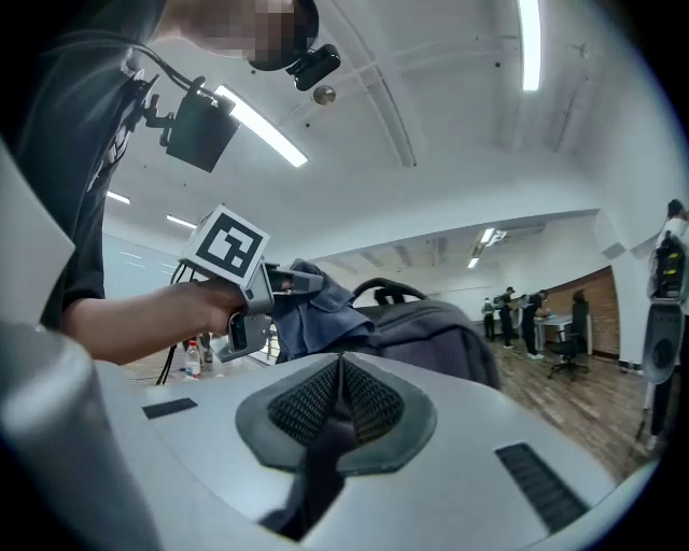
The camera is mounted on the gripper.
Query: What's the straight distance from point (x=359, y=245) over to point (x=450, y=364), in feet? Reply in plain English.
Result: The Euclidean distance from point (x=359, y=245) to point (x=450, y=364) measures 8.2 feet.
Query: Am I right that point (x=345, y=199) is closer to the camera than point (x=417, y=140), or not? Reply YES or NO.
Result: NO
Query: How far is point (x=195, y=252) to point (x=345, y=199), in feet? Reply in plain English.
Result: The vector from point (x=195, y=252) to point (x=345, y=199) has a length of 10.0 feet.
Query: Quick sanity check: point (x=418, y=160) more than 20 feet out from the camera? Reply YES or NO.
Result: NO
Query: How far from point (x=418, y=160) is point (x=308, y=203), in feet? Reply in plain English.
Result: The vector from point (x=308, y=203) to point (x=418, y=160) has a length of 7.5 feet.
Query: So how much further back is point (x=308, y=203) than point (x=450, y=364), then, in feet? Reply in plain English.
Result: Along the viewing axis, point (x=308, y=203) lies beyond point (x=450, y=364) by 10.5 feet.
